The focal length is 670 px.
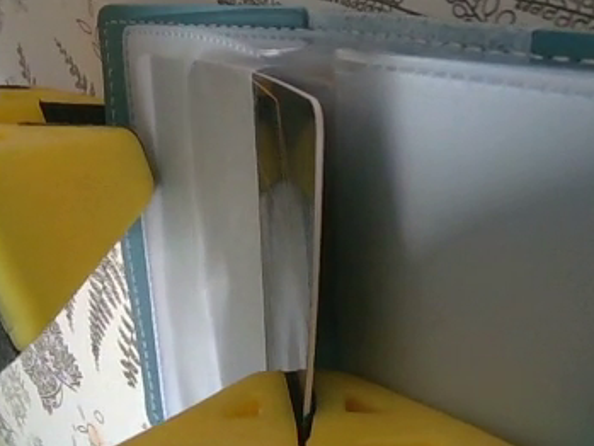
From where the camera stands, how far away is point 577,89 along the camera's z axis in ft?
0.217

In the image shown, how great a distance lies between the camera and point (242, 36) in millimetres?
106

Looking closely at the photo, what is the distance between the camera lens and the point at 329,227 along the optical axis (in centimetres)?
9.4

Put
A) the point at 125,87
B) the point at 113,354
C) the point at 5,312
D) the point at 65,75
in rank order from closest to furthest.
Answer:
1. the point at 5,312
2. the point at 125,87
3. the point at 65,75
4. the point at 113,354

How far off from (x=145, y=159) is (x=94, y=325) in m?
0.092

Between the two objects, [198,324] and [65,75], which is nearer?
[198,324]

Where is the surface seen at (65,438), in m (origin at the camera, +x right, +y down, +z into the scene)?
(-0.089, 0.082, 0.263)

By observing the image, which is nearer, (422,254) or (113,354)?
(422,254)

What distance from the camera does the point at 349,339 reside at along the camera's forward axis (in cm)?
9.5

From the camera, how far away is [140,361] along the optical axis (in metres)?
0.173

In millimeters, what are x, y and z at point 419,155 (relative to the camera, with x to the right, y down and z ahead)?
(15, -8, 79)

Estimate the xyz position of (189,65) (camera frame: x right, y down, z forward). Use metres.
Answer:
(-0.019, -0.029, 0.118)

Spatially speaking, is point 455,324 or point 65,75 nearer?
point 455,324

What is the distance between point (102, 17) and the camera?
0.134 m

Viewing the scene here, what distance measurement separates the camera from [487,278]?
7.4 centimetres

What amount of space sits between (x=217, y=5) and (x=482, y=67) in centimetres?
5.7

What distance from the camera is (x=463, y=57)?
0.252ft

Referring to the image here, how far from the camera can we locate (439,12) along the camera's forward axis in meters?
0.084

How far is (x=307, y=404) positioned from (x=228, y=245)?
0.047 metres

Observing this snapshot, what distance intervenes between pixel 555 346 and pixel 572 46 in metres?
0.032

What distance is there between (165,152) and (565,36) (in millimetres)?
82

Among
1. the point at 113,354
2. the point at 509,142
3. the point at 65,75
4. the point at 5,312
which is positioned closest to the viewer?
the point at 509,142
